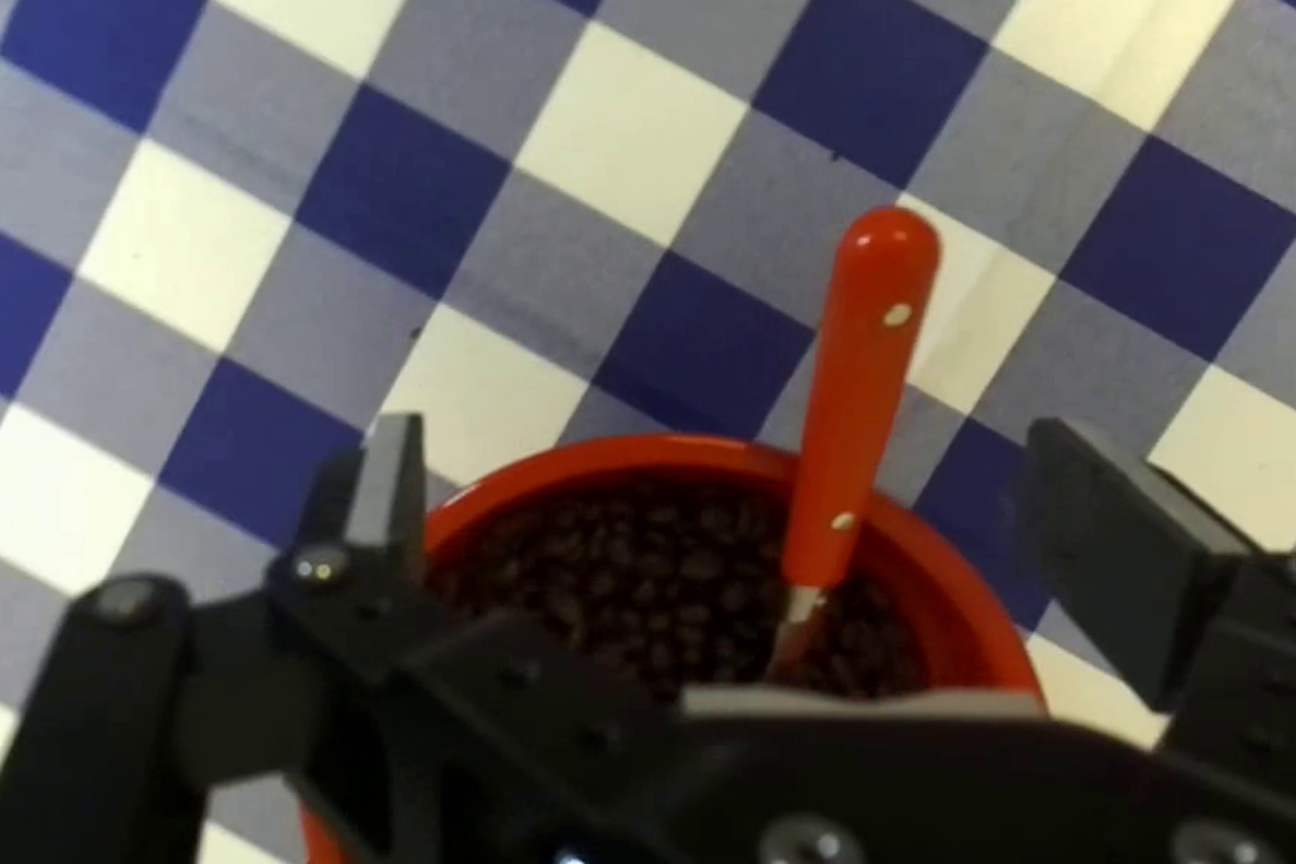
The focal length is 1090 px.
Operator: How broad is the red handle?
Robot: 1.6 cm.
